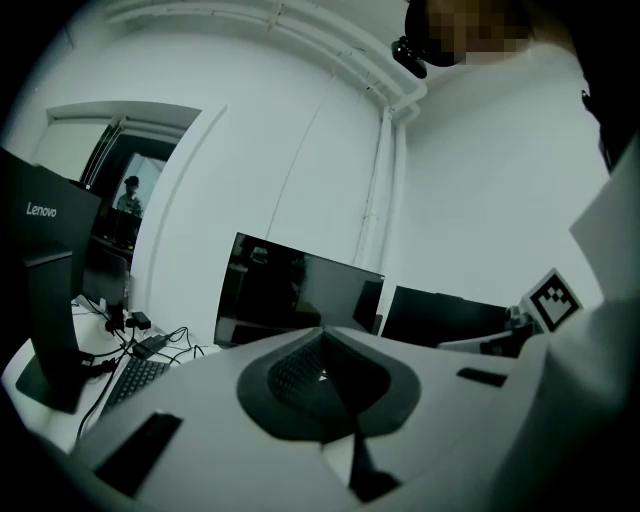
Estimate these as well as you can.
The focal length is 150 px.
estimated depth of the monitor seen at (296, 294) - 49.1 cm
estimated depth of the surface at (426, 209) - 101.6 cm
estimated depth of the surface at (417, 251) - 100.4 cm
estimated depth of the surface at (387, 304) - 88.4 cm
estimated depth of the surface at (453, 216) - 82.5 cm
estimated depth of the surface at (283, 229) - 69.5 cm
